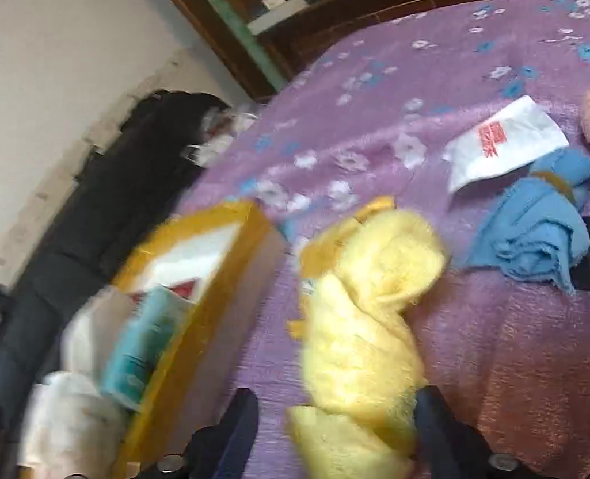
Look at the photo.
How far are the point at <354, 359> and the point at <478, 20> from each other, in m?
My estimate is 0.526 m.
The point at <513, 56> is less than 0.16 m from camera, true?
no
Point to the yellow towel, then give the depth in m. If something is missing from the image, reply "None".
<365, 324>, 0.117 m
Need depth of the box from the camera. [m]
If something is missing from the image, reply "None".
The camera is 0.181 m from the box.
